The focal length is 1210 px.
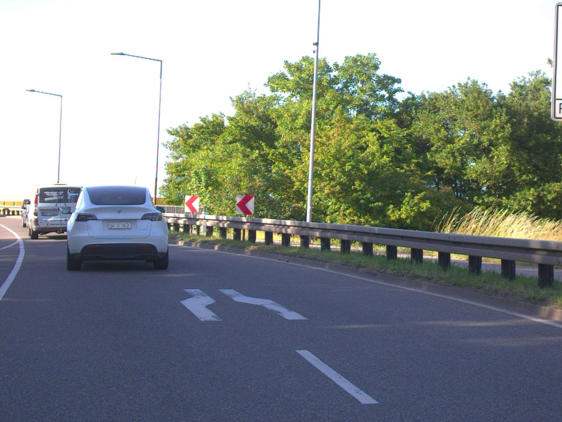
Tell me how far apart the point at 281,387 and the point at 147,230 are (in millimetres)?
13117

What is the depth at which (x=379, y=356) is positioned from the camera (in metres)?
11.2

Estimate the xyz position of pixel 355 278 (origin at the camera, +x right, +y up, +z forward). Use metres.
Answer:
(1.34, -1.20, 21.88)

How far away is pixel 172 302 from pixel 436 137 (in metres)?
43.6

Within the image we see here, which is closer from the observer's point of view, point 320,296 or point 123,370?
point 123,370

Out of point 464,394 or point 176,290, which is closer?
point 464,394

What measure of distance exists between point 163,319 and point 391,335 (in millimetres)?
3021

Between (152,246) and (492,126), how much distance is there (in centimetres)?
3737

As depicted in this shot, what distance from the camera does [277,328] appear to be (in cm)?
1361

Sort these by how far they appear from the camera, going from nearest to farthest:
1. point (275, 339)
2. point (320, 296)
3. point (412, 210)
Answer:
point (275, 339) → point (320, 296) → point (412, 210)

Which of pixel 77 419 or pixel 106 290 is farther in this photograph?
pixel 106 290

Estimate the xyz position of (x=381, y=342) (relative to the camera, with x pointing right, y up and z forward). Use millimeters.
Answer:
(1008, -1320, 12226)

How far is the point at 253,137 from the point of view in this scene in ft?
191

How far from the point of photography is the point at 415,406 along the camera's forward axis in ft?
28.2

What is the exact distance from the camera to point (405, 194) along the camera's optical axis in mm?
50076

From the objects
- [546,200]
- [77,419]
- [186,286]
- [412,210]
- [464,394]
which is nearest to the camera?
[77,419]

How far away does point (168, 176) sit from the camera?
62.5 metres

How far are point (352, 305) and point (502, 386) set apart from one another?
691 cm

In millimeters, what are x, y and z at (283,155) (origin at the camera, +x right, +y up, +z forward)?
(103, 2585, 56697)

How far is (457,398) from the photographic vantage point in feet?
29.5

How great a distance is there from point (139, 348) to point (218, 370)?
161cm

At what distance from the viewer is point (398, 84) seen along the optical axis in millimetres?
61945

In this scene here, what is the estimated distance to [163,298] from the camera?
17301 millimetres
